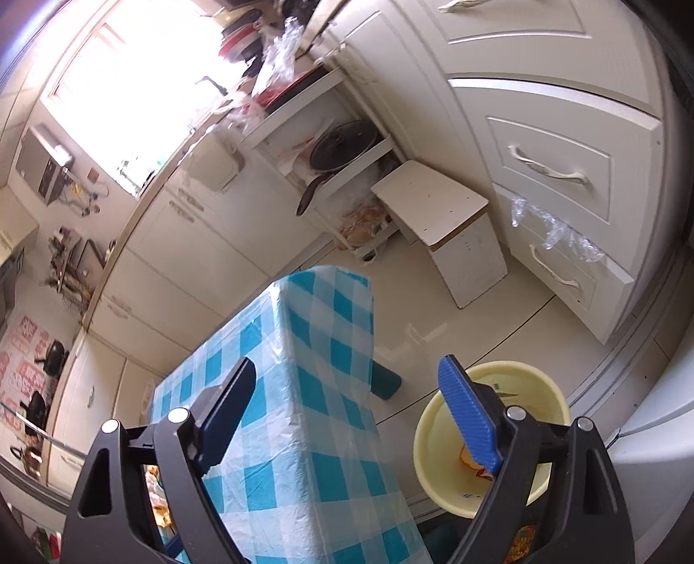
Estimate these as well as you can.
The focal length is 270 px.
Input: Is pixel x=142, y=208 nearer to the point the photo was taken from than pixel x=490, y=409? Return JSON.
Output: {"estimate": false}
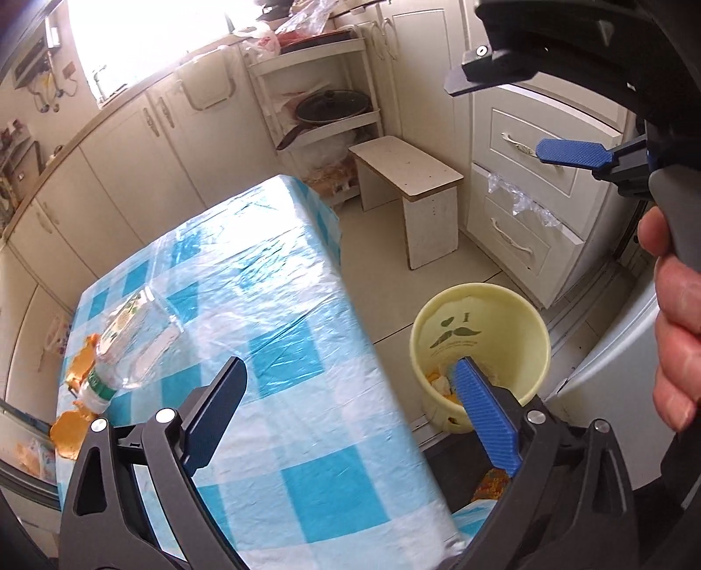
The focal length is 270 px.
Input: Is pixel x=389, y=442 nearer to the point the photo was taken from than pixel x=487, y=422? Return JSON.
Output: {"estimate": false}
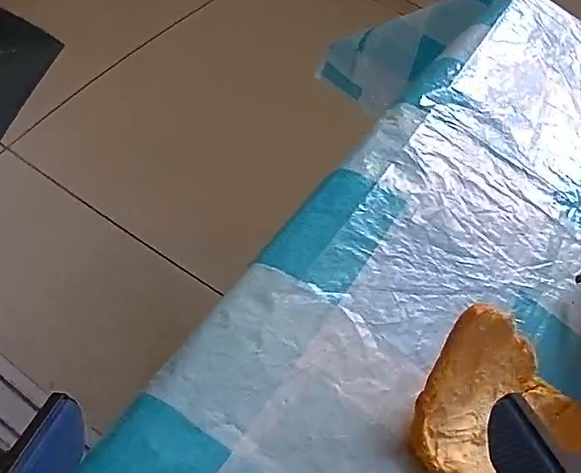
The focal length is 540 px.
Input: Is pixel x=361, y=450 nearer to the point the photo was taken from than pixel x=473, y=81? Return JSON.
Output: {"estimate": true}
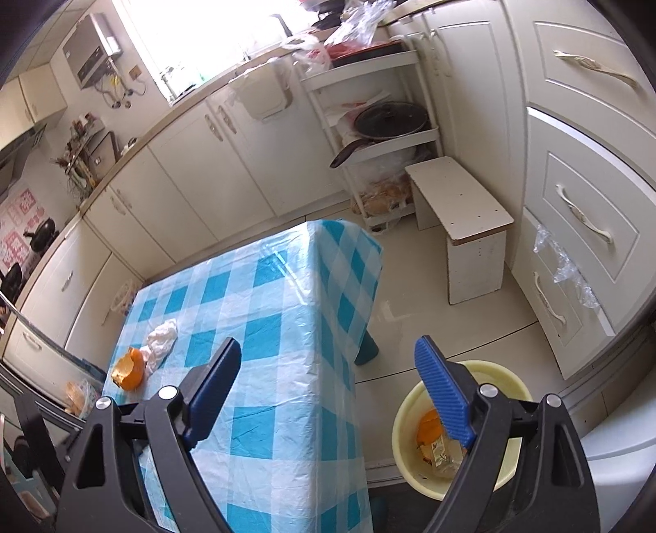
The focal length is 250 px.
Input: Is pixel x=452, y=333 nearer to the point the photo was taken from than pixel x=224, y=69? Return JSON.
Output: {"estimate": true}
